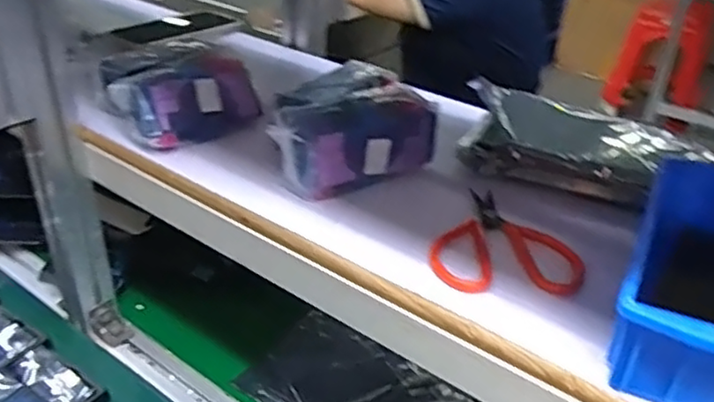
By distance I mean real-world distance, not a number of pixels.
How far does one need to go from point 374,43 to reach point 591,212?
3.108 ft

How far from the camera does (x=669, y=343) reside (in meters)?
0.357

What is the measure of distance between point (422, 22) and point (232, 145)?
0.729 meters

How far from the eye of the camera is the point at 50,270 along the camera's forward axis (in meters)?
0.754

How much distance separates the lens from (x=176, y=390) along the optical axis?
667 millimetres

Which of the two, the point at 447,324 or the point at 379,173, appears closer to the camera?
the point at 447,324

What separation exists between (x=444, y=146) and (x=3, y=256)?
1.837ft

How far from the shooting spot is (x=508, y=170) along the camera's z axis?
0.568m

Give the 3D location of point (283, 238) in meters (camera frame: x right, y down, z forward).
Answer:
(-0.054, 0.028, 0.510)

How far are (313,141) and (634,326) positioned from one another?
0.857ft

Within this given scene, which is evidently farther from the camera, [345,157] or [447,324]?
[345,157]

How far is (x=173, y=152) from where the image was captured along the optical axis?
0.600 metres

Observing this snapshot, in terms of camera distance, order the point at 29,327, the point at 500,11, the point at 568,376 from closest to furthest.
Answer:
the point at 568,376
the point at 29,327
the point at 500,11

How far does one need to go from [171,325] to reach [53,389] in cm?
16.8

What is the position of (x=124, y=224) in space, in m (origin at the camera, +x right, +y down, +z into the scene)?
(-0.271, 0.027, 0.803)

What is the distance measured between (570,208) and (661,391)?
0.764 feet

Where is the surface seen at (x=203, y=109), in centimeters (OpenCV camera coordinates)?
(-13.4, -7.9, 60.4)

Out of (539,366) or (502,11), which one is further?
(502,11)

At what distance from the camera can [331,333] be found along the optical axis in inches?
28.83

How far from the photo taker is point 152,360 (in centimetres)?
70.1

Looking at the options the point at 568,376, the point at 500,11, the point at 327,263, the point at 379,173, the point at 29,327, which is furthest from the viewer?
the point at 500,11

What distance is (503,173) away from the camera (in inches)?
22.74

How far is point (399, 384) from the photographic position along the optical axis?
0.650m
